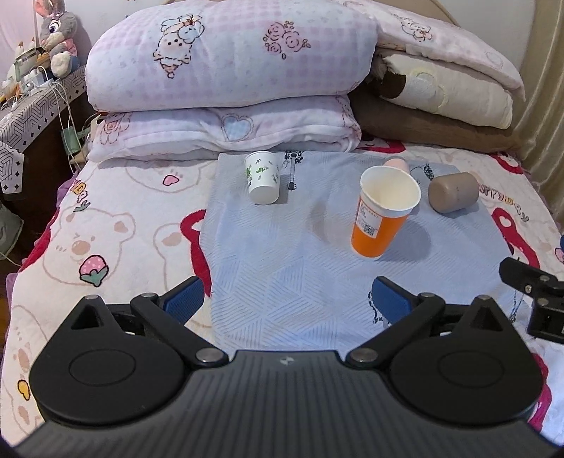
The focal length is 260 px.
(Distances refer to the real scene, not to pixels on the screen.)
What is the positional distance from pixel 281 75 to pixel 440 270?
448 millimetres

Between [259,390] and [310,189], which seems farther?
[310,189]

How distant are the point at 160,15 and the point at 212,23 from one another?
155 mm

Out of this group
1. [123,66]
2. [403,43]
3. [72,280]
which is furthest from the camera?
[403,43]

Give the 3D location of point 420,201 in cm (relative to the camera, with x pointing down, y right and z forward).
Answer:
(-3.5, 27.7, 48.8)

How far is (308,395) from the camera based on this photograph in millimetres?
48

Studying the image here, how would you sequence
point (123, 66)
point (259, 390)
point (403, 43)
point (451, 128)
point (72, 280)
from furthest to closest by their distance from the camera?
point (451, 128)
point (403, 43)
point (123, 66)
point (72, 280)
point (259, 390)

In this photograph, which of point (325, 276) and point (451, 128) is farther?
point (451, 128)

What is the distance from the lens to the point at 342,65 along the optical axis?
43.0cm

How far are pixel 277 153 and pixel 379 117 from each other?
0.29 meters

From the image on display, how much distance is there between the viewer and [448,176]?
1.448 feet

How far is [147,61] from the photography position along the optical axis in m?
0.38

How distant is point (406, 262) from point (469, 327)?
361 millimetres

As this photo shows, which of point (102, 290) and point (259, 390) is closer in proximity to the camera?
point (259, 390)

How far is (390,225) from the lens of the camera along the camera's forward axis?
0.32 metres

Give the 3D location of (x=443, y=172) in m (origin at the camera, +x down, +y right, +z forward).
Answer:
(-0.113, 0.389, 0.558)

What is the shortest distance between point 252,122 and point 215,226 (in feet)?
0.78

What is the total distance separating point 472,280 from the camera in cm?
37.0

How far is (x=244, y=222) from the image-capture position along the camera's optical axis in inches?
17.41

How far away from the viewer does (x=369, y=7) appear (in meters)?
0.50

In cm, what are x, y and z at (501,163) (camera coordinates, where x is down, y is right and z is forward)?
(-18.2, 71.9, 63.7)

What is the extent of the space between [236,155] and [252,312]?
0.35 meters

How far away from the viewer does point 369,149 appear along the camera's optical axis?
0.63 m
